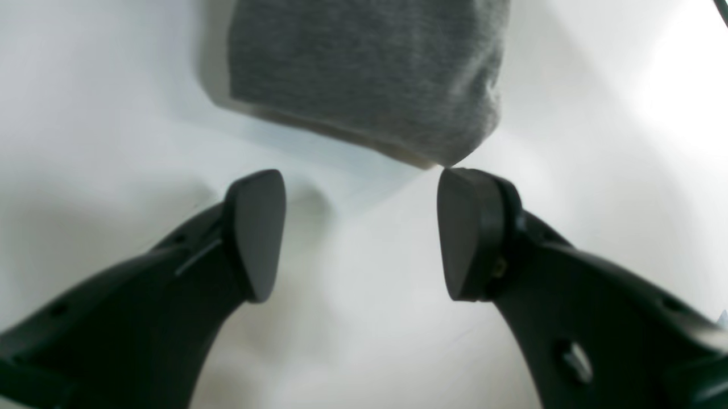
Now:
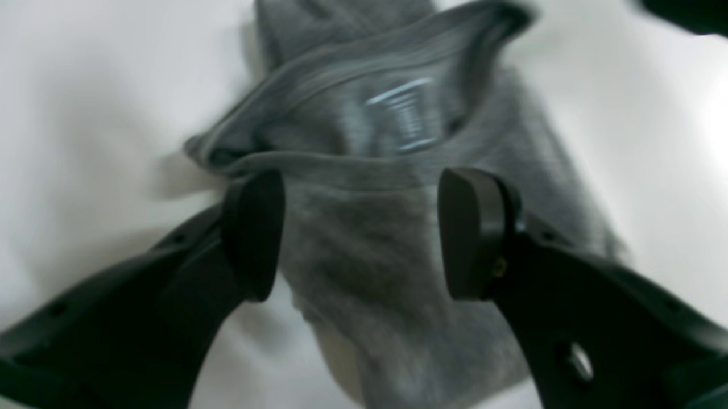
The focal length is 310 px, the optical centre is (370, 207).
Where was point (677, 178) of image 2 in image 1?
[598, 25]
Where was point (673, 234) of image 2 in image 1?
[601, 66]
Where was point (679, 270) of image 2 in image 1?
[610, 93]
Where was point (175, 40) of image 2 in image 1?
out of view
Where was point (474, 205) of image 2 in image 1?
on the gripper
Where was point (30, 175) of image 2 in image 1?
[35, 29]
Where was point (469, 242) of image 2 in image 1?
on the gripper
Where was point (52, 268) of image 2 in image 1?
[66, 103]
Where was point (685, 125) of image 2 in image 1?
out of view
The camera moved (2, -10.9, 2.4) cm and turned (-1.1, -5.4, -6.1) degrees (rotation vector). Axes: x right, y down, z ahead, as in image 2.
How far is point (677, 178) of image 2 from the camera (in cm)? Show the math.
Same point in image 1: (598, 25)
Lens distortion: small
Corrected for the turn = (598, 25) rotated by (1.1, 5.4, 6.1) degrees = (670, 31)
Parallax in y = 31 - 178 = -147 px
Pixels from centre = 31 - 207 = -176 px
Depth = (focal length × move down - pixels from centre × move ahead) / parallax = (310 × (-10.9) - (-176) × 2.4) / (-147) = (-3379 - (-422.4)) / (-147) = -2956.6 / (-147) = 20.1 cm
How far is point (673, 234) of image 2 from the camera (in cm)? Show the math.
Same point in image 1: (601, 66)
Lens distortion: small
Corrected for the turn = (601, 66) rotated by (1.1, 5.4, 6.1) degrees = (668, 76)
Parallax in y = 76 - 234 = -158 px
Pixels from centre = 76 - 207 = -131 px
Depth = (focal length × move down - pixels from centre × move ahead) / parallax = (310 × (-10.9) - (-131) × 2.4) / (-158) = (-3379 - (-314.4)) / (-158) = -3064.6 / (-158) = 19.4 cm
